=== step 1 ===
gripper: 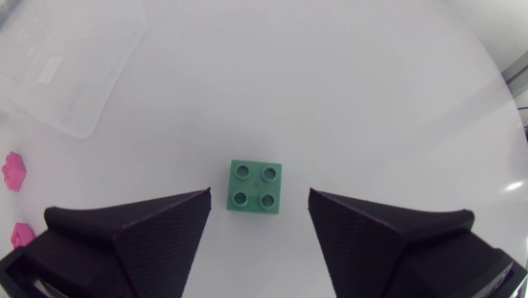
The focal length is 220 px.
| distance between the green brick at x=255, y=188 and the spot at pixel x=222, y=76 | 96 millimetres |
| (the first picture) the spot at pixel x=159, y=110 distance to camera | 157 millimetres |
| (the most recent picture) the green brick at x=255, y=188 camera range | 130 millimetres |
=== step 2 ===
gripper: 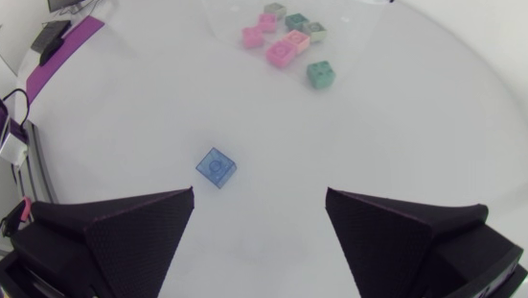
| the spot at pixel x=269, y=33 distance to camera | 261 millimetres |
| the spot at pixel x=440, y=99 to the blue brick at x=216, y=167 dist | 381 millimetres |
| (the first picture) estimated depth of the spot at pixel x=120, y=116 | 153 millimetres |
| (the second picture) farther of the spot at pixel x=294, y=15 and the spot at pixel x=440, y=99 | the spot at pixel x=440, y=99 |
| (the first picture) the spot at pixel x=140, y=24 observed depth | 182 millimetres |
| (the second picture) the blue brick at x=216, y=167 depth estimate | 229 millimetres |
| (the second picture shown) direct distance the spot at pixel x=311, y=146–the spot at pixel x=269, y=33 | 157 millimetres |
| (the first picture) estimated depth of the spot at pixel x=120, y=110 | 154 millimetres |
